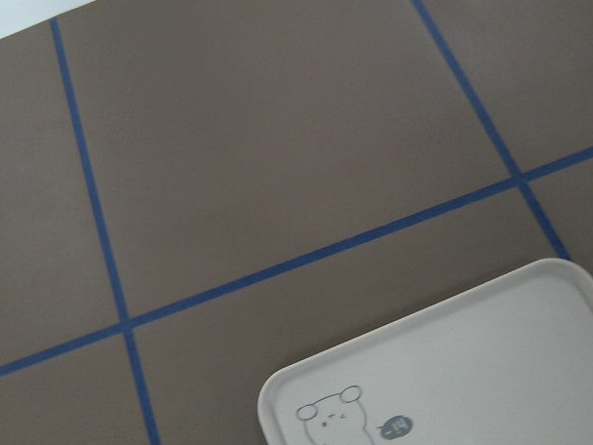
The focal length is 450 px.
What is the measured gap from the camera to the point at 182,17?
20.83 inches

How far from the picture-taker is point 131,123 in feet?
1.637

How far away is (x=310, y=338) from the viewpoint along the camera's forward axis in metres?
0.411

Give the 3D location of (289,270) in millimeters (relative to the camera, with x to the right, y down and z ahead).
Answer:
(-7, 46, 430)

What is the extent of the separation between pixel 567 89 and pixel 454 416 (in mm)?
326

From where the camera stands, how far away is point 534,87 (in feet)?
1.466

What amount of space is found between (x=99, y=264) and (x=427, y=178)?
0.337 m

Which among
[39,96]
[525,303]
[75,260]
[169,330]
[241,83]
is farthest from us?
[39,96]

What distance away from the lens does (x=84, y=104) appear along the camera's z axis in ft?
1.686

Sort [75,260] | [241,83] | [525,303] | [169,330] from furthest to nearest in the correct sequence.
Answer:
[241,83] → [75,260] → [169,330] → [525,303]

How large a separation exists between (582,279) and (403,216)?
16.0 centimetres

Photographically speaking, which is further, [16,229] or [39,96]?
[39,96]

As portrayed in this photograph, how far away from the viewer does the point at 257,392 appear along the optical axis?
404 mm

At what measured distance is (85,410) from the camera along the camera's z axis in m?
0.421

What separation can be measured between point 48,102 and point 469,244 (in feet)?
1.588

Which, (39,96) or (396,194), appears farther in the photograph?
(39,96)

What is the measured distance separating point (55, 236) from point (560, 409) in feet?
1.636

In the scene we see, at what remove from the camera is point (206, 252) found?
0.446 meters

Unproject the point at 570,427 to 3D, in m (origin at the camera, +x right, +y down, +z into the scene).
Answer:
(0.220, 0.165, 0.363)

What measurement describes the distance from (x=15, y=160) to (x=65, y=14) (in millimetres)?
197

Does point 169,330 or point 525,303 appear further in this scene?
point 169,330

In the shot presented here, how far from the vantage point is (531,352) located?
0.382m

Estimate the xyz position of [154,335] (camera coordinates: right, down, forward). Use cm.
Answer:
(-13.5, 10.7, 43.1)
